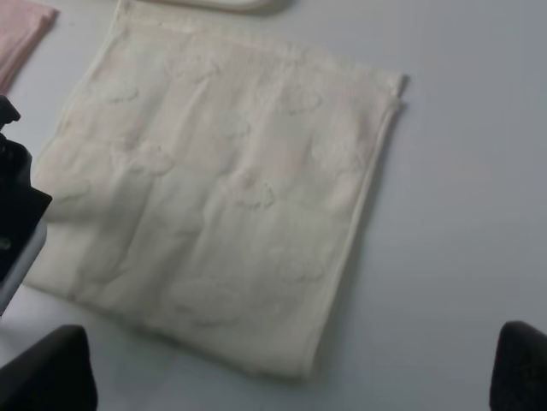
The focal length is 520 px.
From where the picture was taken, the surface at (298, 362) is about 33 cm away.
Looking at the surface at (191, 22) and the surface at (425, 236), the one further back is the surface at (191, 22).
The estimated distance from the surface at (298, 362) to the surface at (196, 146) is 17 cm.
